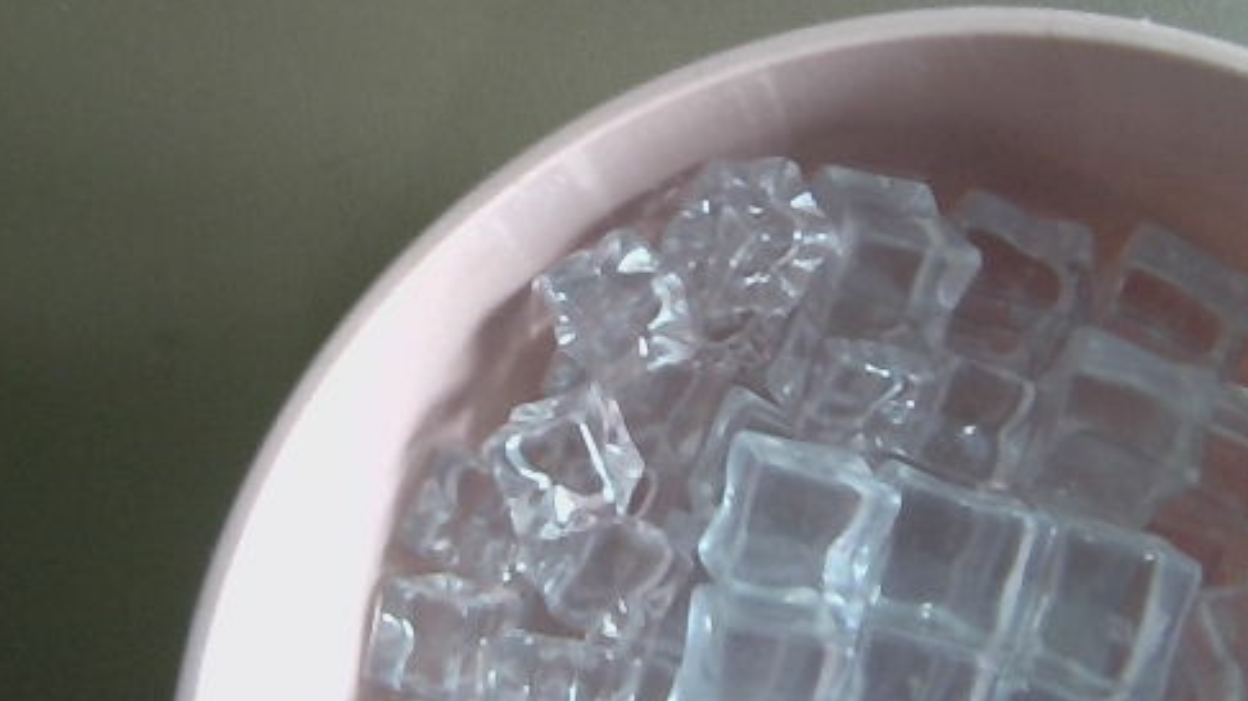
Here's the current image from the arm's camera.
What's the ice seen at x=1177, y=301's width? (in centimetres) 2.4 centimetres
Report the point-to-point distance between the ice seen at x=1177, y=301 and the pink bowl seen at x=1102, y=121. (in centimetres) 4.5 centimetres
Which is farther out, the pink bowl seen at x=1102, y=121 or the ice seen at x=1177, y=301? the ice
